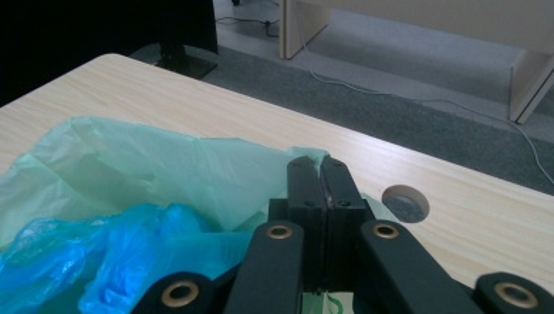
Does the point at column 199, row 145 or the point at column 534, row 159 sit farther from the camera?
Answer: point at column 534, row 159
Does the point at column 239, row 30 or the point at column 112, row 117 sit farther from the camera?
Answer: point at column 239, row 30
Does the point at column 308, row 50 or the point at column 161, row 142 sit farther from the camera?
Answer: point at column 308, row 50
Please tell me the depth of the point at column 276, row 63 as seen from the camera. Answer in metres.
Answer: 1.74
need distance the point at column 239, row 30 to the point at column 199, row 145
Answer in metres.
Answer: 2.04
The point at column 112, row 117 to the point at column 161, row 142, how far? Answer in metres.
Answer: 0.31
